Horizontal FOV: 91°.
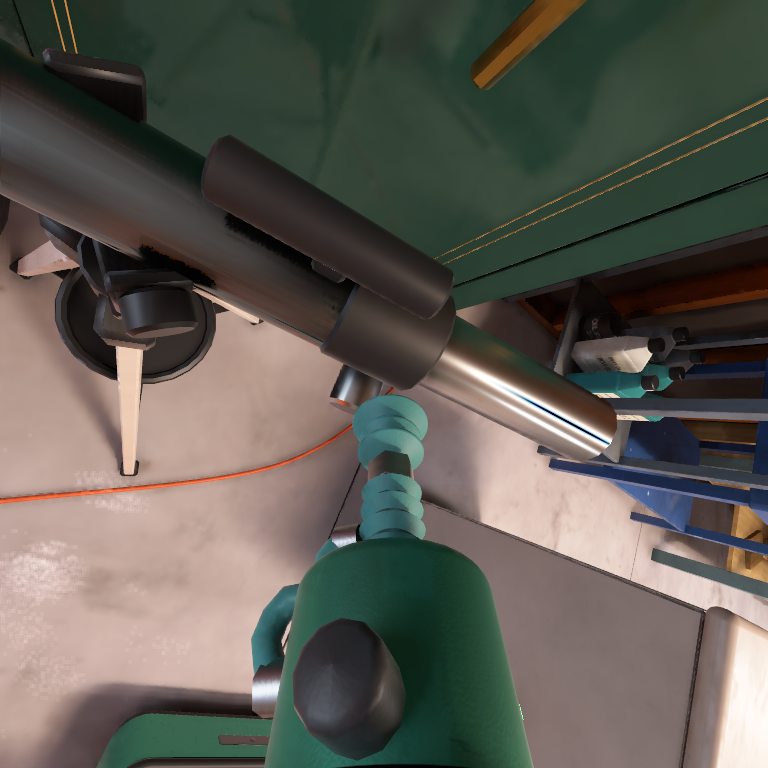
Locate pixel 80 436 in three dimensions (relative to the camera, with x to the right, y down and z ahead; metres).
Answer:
(-0.581, 0.100, 0.717)

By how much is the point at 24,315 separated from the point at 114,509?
396 millimetres

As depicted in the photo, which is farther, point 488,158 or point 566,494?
point 566,494

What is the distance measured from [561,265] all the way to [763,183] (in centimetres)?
19.1

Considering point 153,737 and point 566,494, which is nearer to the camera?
point 153,737

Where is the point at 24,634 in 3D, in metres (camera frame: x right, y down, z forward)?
(-0.642, 0.447, 0.669)

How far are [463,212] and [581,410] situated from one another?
13.20 inches

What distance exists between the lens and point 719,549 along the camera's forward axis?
234.7 centimetres

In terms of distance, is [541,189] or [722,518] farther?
[722,518]

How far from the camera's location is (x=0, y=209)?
588mm

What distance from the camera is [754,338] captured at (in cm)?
105.3

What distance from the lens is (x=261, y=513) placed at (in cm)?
89.0

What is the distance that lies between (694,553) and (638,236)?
101.53 inches

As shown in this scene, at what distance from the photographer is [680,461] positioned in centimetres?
159.7

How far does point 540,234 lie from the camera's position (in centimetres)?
44.0

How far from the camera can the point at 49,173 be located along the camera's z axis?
0.431 feet

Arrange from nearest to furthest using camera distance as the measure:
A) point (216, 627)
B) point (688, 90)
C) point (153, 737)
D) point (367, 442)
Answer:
point (367, 442), point (688, 90), point (153, 737), point (216, 627)

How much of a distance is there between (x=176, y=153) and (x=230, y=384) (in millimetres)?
773

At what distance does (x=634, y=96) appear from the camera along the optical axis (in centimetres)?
28.4

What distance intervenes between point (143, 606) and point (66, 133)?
915mm

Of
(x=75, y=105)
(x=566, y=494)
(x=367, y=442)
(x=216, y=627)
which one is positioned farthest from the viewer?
(x=566, y=494)

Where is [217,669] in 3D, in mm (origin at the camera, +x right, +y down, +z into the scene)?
(-370, 634, 832)

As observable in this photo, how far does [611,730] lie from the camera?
1.640 feet
